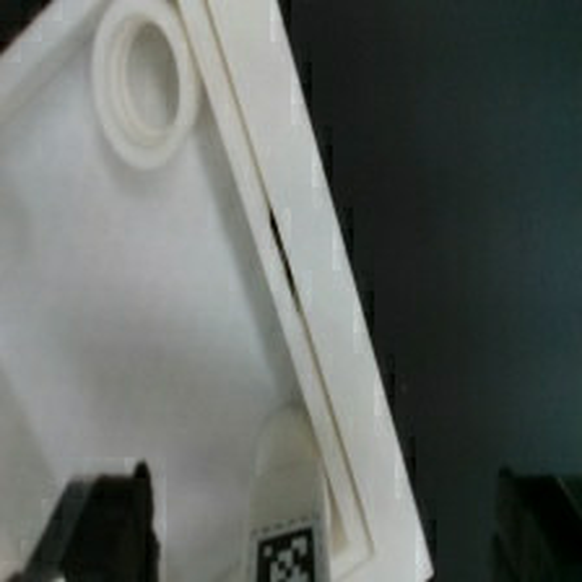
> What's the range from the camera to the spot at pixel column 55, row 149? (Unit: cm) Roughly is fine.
The spot at pixel column 55, row 149 sits about 17cm away.
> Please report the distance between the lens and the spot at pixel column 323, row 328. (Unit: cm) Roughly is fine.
It's roughly 16cm from the lens.
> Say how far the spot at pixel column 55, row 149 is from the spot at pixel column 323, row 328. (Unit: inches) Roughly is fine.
~5in
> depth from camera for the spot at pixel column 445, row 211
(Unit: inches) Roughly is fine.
That's 7in.
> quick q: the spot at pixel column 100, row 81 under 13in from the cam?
Yes
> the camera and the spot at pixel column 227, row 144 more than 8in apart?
No
